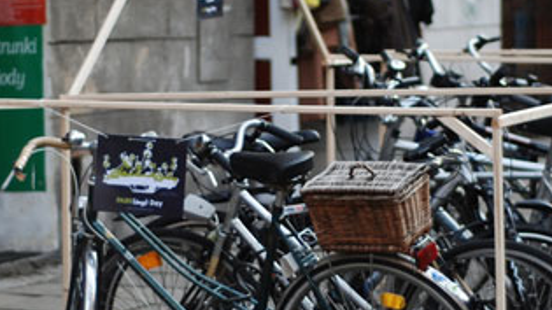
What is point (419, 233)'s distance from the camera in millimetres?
6287

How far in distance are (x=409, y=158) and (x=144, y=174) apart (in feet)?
4.06

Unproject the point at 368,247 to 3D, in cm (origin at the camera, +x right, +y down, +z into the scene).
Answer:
(30, 30, 621)

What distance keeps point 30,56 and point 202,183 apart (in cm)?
455

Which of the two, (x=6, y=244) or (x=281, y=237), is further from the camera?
(x=6, y=244)

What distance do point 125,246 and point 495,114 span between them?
1.71 m

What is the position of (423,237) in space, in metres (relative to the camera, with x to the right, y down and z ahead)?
(0.49, 0.28, 6.43)

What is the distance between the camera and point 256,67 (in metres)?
13.6

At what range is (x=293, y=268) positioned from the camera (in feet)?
21.5

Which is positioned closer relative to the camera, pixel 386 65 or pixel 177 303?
pixel 177 303

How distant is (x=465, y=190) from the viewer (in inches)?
285

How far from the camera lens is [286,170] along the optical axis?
21.2 feet

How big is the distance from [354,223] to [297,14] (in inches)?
296

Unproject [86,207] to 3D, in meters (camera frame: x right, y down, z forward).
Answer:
(-0.67, 0.19, 6.76)

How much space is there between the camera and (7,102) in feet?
22.0

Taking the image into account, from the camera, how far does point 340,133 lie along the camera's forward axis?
498 inches

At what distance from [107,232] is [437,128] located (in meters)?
1.90

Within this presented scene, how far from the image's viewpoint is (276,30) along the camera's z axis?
13.5 metres

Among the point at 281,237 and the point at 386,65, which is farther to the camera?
the point at 386,65

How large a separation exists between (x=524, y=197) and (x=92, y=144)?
2.03 meters

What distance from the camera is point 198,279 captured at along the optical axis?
6.76 meters

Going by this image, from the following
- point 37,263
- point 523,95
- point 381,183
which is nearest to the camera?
point 381,183

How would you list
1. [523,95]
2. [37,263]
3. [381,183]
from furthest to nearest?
1. [37,263]
2. [523,95]
3. [381,183]
